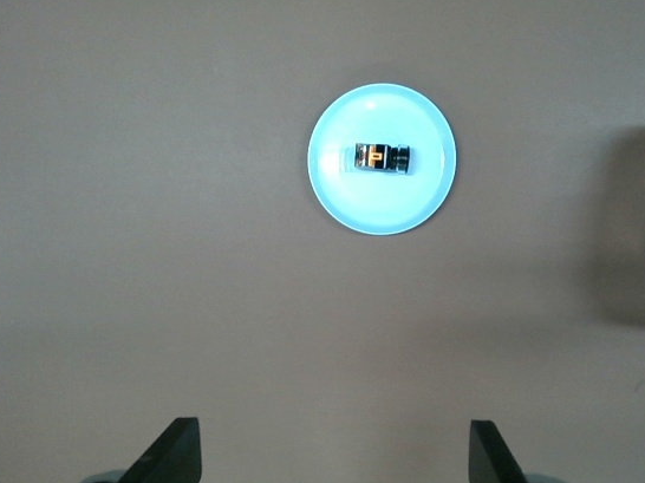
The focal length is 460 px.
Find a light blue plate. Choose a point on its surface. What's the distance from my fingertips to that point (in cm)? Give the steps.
Where the fingertips would meet: pixel (335, 445), depth ≈ 16.4 cm
Light blue plate: pixel (375, 202), depth ≈ 59.1 cm
Forward = object depth - fingertip depth = 59.1 - 16.4 = 42.7 cm
Right of the fingertips ≈ 2.5 cm
Down from the fingertips ≈ -15.2 cm
Straight-line distance = √(forward² + right² + down²) = √(42.7² + 2.5² + (-15.2)²) = 45.4 cm
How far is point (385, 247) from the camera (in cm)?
60.6
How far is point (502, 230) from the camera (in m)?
0.594
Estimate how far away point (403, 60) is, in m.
0.568
